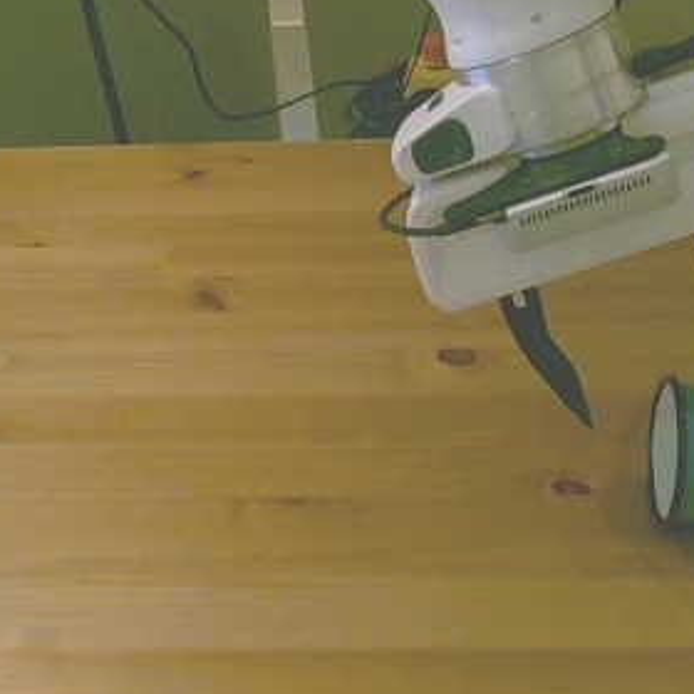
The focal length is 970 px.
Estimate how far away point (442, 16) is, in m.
0.470
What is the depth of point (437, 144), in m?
0.481
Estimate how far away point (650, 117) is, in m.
0.480
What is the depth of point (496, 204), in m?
0.507
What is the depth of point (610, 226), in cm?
50.2
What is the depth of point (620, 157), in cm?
49.1
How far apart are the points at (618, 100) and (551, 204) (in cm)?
6.7
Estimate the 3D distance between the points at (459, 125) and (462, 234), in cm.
6.6
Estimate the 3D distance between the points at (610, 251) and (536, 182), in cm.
5.4
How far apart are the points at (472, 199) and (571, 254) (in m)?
0.060
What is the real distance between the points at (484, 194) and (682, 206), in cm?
10.1
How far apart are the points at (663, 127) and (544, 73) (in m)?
0.073
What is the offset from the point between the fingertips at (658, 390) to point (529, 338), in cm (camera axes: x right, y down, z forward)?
-7.5, -3.2, -1.6
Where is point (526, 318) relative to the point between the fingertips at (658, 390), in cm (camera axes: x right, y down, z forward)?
-7.7, -4.3, -2.0
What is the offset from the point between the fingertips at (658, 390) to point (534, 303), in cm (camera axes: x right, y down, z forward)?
-7.4, -5.2, -2.4
